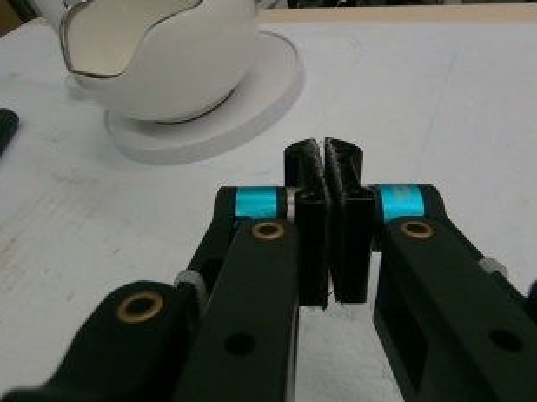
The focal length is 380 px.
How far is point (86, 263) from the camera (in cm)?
22.1
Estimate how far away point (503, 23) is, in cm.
29.5
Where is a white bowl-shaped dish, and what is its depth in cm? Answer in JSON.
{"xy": [159, 40], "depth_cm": 20.5}
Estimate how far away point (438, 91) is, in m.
0.26
